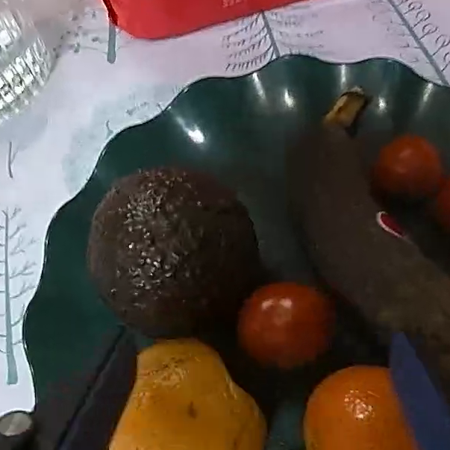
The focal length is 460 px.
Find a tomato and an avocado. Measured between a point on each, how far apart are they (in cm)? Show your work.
Tomato: at (285, 325), depth ~ 14.4 cm
Avocado: at (172, 250), depth ~ 14.1 cm
Offset across the image ~ 4.3 cm
Depth offset = 14.4 - 14.1 = 0.3 cm
Distance = sqrt(offset across the image**2 + depth offset**2) = sqrt(4.3**2 + 0.3**2) = 4.3 cm
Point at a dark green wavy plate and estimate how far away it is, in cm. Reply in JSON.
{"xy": [231, 116], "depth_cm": 20.9}
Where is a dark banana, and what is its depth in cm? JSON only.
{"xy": [380, 250], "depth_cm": 14.3}
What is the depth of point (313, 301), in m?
0.149
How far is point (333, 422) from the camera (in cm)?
12.5
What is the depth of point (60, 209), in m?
0.186
